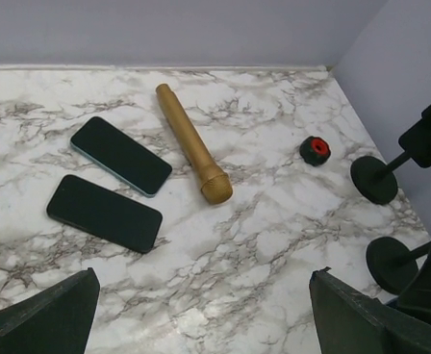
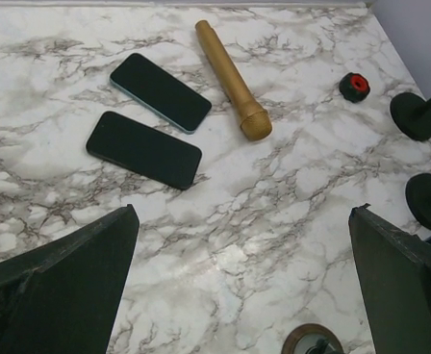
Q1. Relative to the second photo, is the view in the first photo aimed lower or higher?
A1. higher

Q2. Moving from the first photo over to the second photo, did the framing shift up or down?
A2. down

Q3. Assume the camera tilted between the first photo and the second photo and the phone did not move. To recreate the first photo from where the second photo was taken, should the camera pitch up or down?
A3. up

